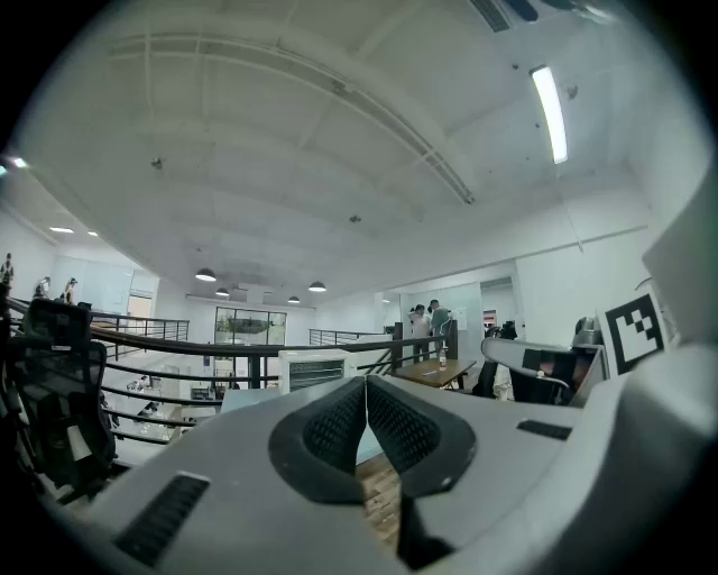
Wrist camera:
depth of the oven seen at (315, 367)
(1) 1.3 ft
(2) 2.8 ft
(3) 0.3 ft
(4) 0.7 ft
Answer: (2) 2.8 ft
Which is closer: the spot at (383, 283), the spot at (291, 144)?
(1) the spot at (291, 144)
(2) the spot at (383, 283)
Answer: (1) the spot at (291, 144)
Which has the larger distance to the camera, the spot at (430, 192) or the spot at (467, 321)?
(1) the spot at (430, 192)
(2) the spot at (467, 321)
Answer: (2) the spot at (467, 321)
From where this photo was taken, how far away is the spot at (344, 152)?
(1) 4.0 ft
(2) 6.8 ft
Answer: (2) 6.8 ft
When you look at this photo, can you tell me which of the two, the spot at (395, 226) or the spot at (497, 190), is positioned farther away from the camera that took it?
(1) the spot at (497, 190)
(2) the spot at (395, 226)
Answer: (2) the spot at (395, 226)
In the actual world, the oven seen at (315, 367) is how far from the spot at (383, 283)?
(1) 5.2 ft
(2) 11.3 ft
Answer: (2) 11.3 ft
